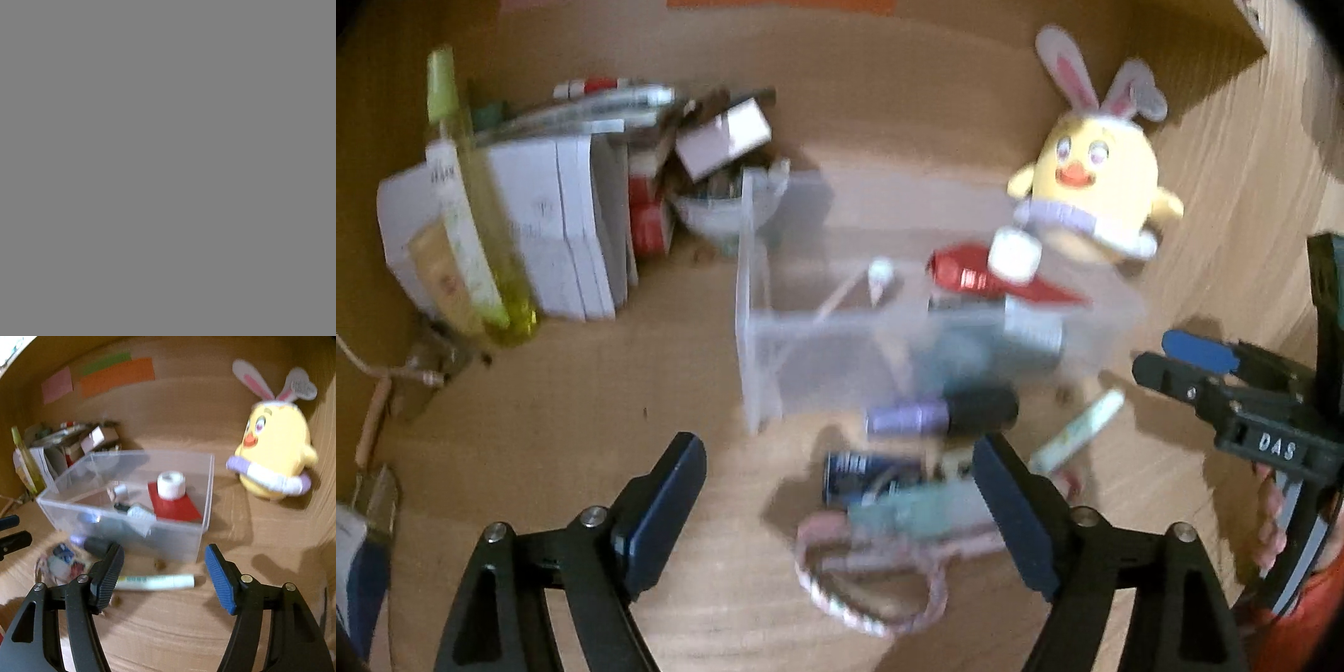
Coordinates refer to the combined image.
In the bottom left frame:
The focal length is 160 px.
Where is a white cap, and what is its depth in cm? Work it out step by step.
Position in the image: (171, 485)
Endpoints: (157, 486), (185, 485)
Size in the image = √((185 − 157)² + (486 − 485)²) = 28 px
True size ≈ 4.0 cm
Depth = focal length × true size / size in the image = 160 × 4.0 / 28 = 22.9 cm
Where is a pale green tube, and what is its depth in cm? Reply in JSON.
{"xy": [155, 582], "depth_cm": 16.1}
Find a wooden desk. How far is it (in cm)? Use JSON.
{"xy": [166, 633], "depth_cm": 12.7}
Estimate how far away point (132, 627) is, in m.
0.134
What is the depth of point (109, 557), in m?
0.092
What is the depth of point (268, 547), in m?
0.184
